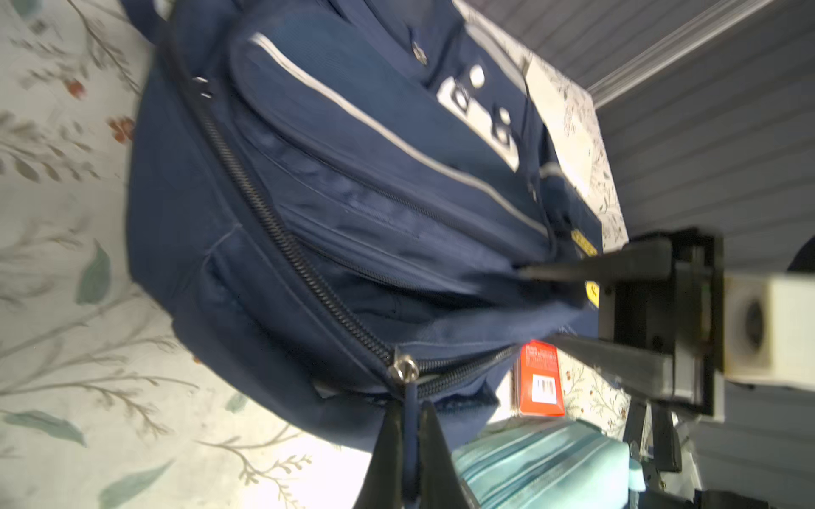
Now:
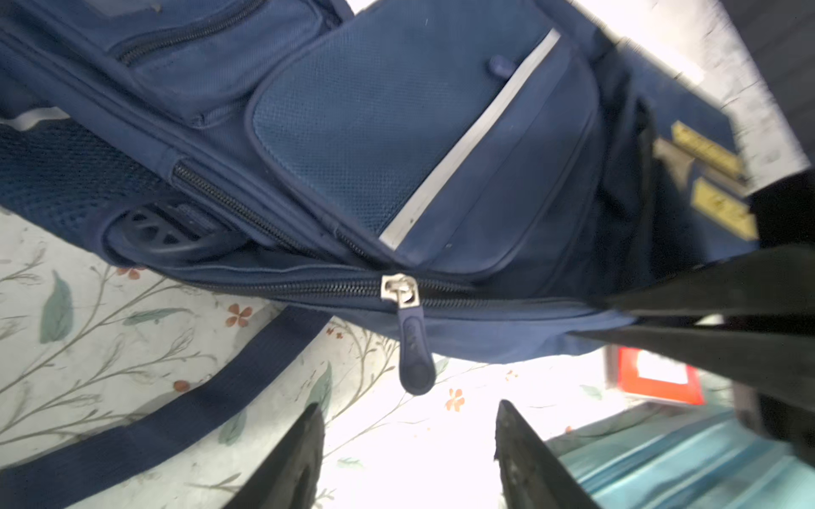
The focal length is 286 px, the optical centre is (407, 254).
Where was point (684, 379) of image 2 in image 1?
[554, 401]
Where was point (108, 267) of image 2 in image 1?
hidden
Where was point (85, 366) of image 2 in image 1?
[115, 330]
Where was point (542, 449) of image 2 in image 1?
on the gripper
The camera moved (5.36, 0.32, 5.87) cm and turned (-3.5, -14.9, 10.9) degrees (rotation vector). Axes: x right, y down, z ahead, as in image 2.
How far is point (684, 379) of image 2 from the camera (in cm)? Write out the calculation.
Same point in image 1: (554, 401)
Lens distortion: small, but non-square pixels can throw off triangulation
Depth by eye ~ 23.3 cm
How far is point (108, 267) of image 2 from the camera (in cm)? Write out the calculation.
Same point in image 1: hidden, so can't triangulate
Depth by eye ~ 15.9 cm
